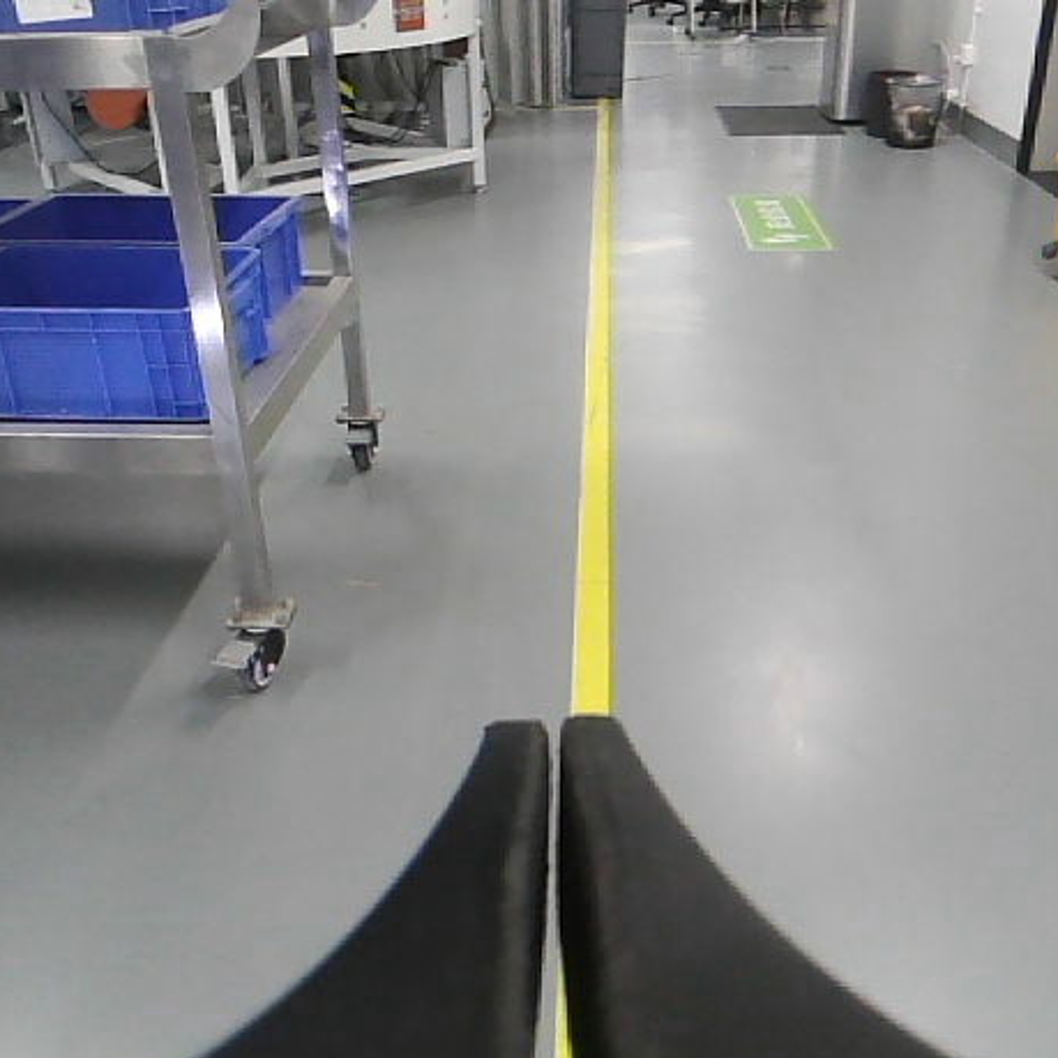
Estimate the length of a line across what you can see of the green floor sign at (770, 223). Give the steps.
True size: about 26.8 cm
Endpoints: (741, 223), (819, 223)
Size in the image = 819 - 741 = 78 px
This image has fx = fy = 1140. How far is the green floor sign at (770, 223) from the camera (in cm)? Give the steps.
Distance from the camera = focal length * true size / size in the image = 1140 * 26.8 / 78 = 391.7 cm
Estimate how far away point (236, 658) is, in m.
1.641
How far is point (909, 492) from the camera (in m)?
2.205
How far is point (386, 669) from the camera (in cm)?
172.8
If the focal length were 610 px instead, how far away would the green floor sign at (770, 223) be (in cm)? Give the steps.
Distance from the camera = focal length * true size / size in the image = 610 * 26.8 / 78 = 209.6 cm
